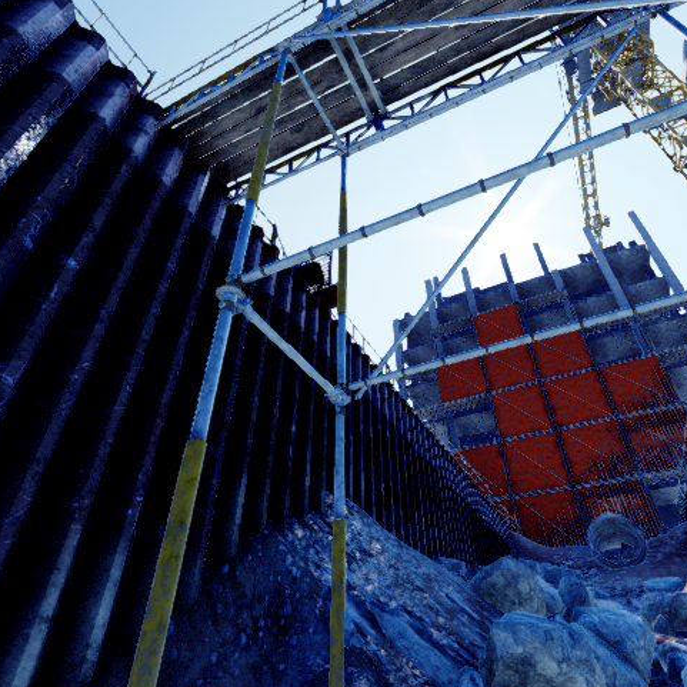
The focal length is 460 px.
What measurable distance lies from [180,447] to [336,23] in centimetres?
507

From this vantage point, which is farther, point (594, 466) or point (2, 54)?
point (594, 466)

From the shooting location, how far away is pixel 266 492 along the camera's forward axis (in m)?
6.33

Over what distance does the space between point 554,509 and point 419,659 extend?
29082 millimetres

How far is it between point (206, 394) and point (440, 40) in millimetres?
5674

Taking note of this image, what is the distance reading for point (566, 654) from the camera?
4372 mm

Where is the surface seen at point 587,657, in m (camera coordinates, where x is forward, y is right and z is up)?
(4.47, 2.34, -2.97)

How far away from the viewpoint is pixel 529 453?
32.3 m

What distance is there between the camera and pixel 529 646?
4.34 meters

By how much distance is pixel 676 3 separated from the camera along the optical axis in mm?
4683

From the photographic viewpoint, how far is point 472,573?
10.8 metres

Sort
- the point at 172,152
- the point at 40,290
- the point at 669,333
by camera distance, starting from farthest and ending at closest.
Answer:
1. the point at 669,333
2. the point at 172,152
3. the point at 40,290

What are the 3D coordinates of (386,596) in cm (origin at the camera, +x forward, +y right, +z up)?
(583, 54, -309)

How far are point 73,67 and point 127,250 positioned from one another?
7.23ft

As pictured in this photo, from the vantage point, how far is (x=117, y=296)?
4926 mm

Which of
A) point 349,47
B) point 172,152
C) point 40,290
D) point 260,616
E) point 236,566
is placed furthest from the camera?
point 172,152

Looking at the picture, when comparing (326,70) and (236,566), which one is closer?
(236,566)

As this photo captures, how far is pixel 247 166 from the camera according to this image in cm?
722

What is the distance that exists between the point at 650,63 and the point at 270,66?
38.8 m

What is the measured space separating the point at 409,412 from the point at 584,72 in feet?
131

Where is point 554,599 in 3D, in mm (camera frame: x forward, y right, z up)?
(9513, 4329, -5171)

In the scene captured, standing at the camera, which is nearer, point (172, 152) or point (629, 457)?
point (172, 152)

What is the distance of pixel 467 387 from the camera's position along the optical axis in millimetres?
37245
